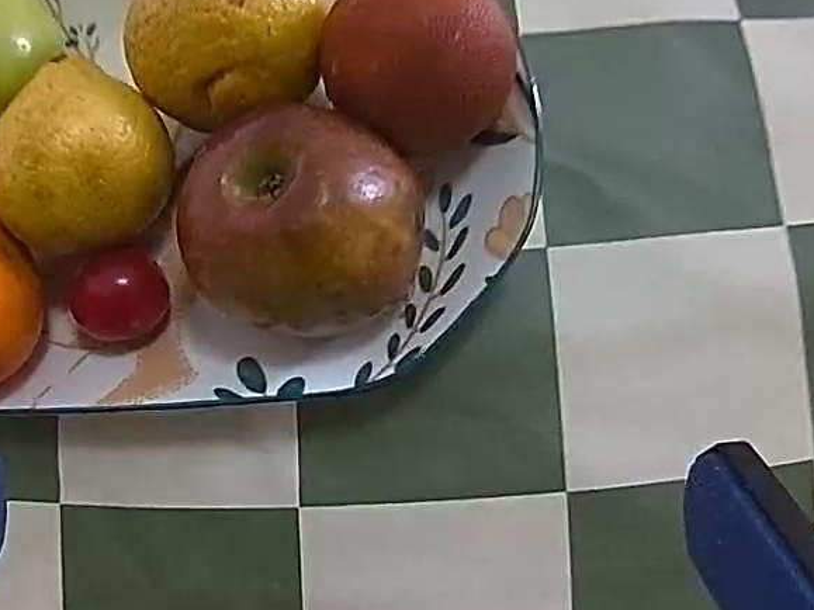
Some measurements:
[request] What does the red apple at pixel [295, 211] measure across (centimetres)?
[reply] 6.2
[request] Guess how far the red apple at pixel [295, 211] is from the lens. In centimetres, please.
[reply] 20.6
[request] Tell me how far into the scene the oval patterned plate sits, measured from the camera. In centimetres, please.
[reply] 24.6
